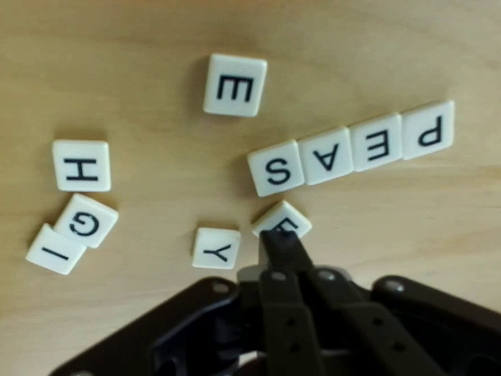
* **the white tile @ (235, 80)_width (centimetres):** 1.9
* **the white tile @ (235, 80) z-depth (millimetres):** 135
